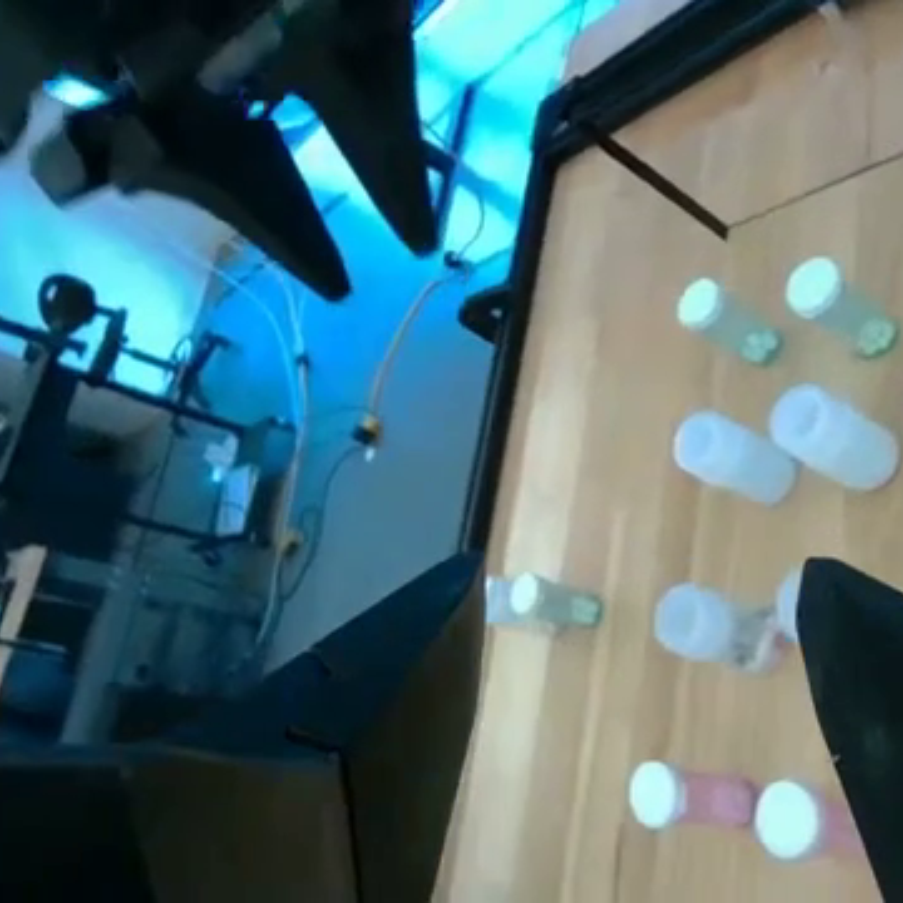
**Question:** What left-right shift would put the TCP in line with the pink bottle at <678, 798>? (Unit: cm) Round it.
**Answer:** 3 cm to the right

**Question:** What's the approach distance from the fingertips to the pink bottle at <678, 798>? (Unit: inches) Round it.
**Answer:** 7 in

